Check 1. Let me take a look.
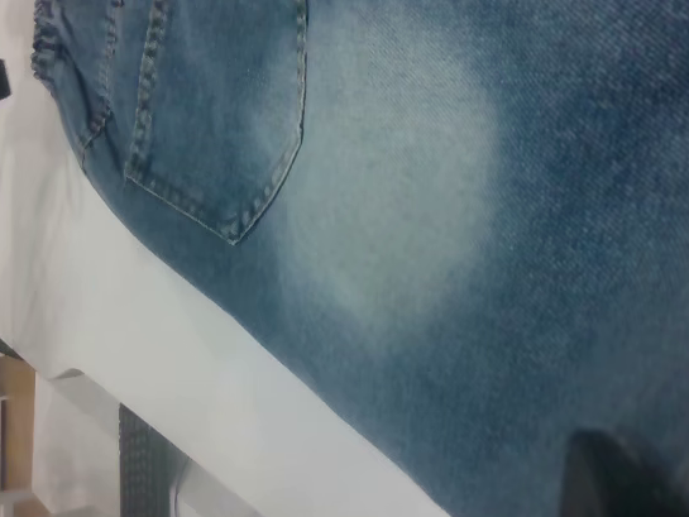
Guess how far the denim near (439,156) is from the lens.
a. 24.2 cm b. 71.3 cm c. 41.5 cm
a
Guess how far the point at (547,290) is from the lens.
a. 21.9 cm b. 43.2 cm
a
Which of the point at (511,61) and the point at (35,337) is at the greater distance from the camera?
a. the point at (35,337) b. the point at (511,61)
a
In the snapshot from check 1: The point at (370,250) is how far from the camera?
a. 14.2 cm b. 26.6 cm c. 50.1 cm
b
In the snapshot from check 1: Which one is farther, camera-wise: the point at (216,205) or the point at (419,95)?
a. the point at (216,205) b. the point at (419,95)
a
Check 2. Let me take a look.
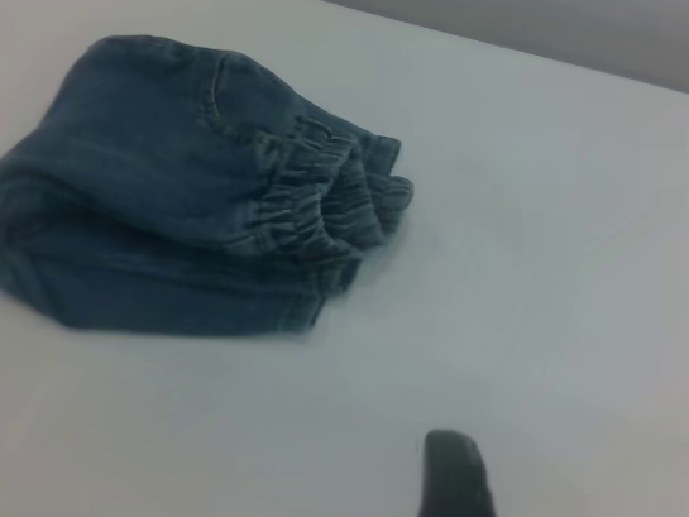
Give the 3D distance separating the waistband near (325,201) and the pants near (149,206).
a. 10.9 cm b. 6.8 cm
a
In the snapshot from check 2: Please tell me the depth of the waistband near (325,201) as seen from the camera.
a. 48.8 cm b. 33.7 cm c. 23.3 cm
a
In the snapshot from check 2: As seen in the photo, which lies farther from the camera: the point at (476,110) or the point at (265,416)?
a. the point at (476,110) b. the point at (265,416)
a
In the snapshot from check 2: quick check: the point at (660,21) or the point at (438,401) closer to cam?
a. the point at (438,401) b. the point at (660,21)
a
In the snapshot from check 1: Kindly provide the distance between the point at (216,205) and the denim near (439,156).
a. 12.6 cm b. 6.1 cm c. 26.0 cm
a
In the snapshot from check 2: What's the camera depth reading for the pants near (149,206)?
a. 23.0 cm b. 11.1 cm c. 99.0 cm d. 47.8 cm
d
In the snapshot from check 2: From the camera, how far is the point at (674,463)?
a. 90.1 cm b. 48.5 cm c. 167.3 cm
b
